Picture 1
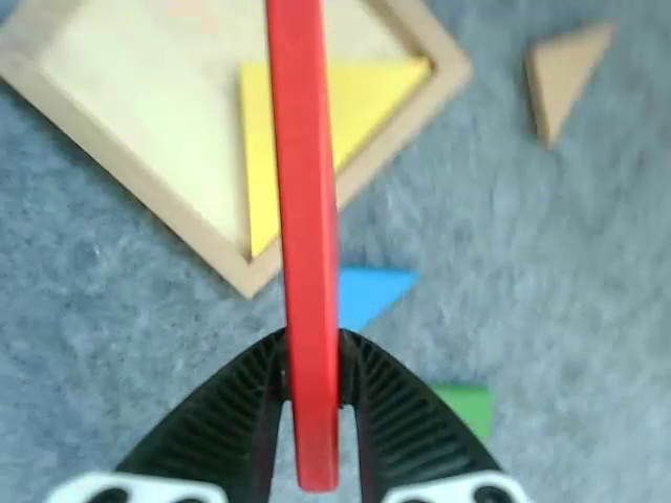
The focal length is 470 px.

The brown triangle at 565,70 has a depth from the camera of 181 mm.
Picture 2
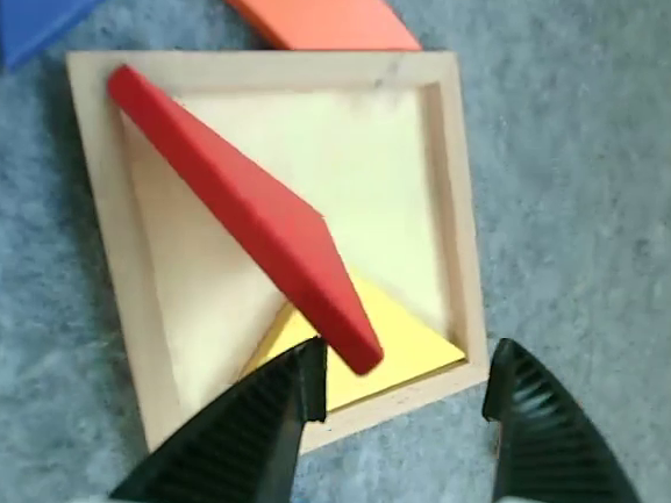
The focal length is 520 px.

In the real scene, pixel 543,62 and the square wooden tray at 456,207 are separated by 91 mm, point to point.
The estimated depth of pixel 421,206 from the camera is 195 mm.
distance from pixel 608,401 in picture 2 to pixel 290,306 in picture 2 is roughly 198 mm
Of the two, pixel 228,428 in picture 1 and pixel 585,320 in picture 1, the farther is pixel 585,320 in picture 1.
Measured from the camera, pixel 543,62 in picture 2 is 234 mm away.
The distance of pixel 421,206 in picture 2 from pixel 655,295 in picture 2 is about 180 mm.
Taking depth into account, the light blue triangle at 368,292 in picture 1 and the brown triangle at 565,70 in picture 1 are 114 mm apart.
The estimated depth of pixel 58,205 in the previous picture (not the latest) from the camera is 177 mm.
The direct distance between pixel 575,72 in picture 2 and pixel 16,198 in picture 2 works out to 233 mm.
